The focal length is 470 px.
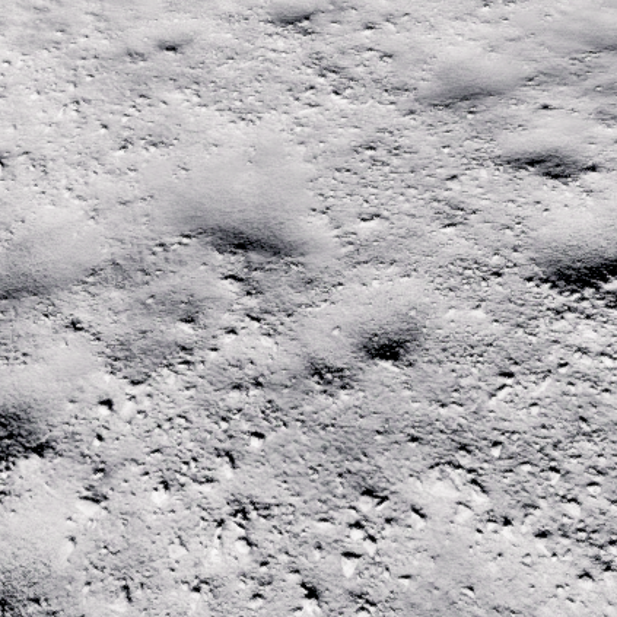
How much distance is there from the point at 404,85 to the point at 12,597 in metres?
4.75

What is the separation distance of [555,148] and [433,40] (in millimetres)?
1999

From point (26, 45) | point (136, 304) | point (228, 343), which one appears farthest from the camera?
point (26, 45)

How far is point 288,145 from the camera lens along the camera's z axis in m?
4.14

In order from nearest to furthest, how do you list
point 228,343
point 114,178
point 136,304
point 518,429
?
point 518,429
point 228,343
point 136,304
point 114,178

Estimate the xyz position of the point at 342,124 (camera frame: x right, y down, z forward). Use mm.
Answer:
(311, -1699, 4223)

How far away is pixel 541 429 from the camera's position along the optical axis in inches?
95.6

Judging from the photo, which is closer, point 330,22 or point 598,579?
point 598,579

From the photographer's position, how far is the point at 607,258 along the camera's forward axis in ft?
9.71

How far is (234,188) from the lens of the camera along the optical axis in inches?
152

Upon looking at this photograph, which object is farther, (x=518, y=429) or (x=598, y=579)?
(x=518, y=429)

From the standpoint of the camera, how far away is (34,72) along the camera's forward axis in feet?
15.5

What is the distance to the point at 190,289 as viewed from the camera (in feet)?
10.7

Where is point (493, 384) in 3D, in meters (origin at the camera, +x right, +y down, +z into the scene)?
(1.03, 0.41, 2.60)

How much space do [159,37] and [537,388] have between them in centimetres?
510

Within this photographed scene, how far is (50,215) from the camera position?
3861mm

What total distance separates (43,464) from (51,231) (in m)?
1.99

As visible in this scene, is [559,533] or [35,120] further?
[35,120]

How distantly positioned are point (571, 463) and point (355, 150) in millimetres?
2840

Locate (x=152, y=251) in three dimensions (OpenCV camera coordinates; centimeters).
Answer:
(-117, -44, 352)

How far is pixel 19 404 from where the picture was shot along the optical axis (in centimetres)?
286

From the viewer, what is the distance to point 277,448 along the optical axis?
8.28ft

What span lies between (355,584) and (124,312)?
2168mm
